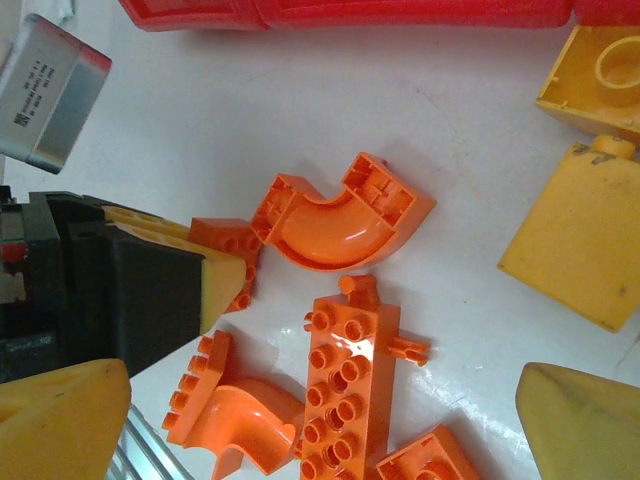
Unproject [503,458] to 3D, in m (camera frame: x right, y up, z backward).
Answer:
(0.066, -0.078, -0.138)

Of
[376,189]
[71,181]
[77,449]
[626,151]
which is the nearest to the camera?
[77,449]

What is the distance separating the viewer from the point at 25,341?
11.6 centimetres

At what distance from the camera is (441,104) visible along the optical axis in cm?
15.4

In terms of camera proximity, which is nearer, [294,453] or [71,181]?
[294,453]

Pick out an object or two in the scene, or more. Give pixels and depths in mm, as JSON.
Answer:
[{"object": "studded orange plate", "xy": [345, 390], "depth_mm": 158}]

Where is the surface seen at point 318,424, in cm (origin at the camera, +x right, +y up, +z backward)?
(0.0, -7.7, -16.3)

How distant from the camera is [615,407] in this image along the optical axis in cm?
7.0

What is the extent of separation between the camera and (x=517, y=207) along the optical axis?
13.7 centimetres

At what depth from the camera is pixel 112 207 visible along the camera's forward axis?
0.603 ft

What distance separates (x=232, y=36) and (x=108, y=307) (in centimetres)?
17.3

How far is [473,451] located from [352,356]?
56 mm

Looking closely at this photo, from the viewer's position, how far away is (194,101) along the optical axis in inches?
10.11

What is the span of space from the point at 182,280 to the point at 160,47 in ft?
0.69

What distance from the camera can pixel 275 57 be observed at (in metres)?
0.21

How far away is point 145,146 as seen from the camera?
11.60 inches

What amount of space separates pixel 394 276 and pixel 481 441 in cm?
6.9

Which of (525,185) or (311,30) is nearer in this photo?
(525,185)
